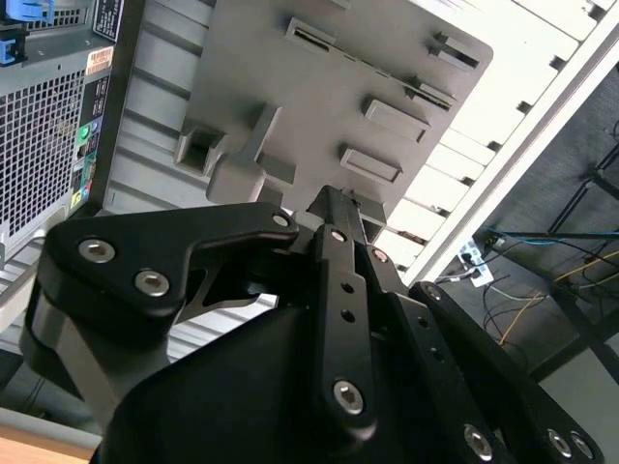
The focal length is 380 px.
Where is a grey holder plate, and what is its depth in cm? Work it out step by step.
Location: (332, 62)
Edges: (210, 26), (430, 151)
Size in the image = sqrt((430 - 210)^2 + (151 - 26)^2) = 253 px
True size: about 21.7 cm
Depth = focal length * true size / size in the image = 380 * 21.7 / 253 = 32.6 cm
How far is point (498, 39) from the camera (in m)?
0.307
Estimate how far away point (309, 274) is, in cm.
10.8
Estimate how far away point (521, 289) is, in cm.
147.3
